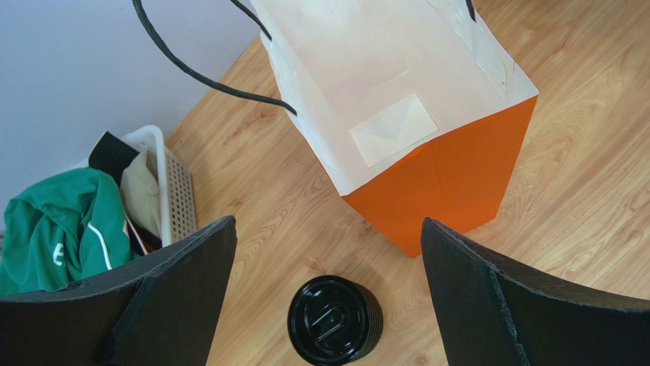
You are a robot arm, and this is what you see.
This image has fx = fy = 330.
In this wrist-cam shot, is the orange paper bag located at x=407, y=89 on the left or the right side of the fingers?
right
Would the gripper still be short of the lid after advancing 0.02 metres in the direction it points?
yes
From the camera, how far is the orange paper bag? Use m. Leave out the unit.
0.464
